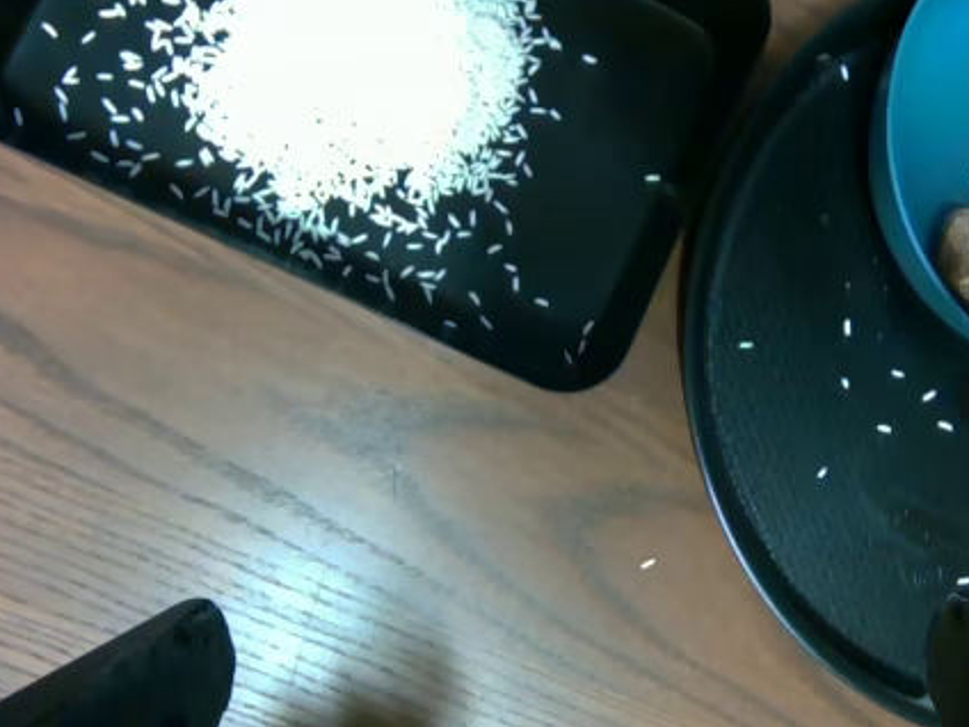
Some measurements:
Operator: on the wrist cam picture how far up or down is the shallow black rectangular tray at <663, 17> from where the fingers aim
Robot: 0.070 m up.
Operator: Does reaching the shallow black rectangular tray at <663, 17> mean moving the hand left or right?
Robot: Right.
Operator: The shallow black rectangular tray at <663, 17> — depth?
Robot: 0.323 m.
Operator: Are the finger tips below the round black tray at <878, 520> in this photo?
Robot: Yes.
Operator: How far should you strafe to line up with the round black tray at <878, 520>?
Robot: 0.134 m right.
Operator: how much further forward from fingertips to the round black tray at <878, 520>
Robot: 0.201 m.
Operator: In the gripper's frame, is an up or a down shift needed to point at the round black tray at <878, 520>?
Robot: Down.
